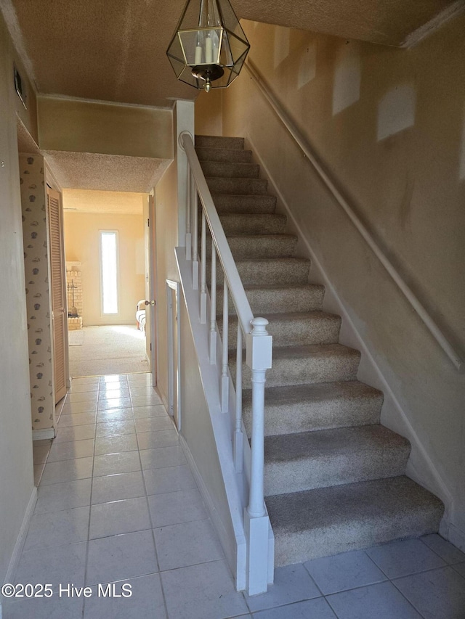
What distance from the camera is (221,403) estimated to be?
2164mm

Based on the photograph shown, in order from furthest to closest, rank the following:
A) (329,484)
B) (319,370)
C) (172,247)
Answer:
(172,247) > (319,370) > (329,484)

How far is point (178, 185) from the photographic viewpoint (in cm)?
297

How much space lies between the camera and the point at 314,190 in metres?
3.10

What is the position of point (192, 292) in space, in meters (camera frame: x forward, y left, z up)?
(2.73, 0.27, 0.11)

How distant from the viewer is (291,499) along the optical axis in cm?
204

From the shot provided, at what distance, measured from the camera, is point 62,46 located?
2.18 metres

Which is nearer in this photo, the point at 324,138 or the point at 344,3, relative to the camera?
the point at 344,3

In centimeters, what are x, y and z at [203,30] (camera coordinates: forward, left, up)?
(113, 8, 78)

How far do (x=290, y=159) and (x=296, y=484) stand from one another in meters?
2.61

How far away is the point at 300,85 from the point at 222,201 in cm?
113

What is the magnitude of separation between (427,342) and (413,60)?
146 cm

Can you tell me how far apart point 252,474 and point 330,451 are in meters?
0.61

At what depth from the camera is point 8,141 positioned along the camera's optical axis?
6.52 ft

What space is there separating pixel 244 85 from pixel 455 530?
467 centimetres

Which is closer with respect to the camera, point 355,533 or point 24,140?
point 355,533

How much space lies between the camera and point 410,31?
1.97 meters

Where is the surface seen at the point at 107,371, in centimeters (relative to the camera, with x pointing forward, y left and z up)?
(529, 163, -82)

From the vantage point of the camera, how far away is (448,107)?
74.0 inches

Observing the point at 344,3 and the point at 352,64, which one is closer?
the point at 344,3

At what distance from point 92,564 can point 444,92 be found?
9.05 feet

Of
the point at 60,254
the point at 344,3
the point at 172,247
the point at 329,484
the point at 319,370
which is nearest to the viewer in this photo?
the point at 344,3

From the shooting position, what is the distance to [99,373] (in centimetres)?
523
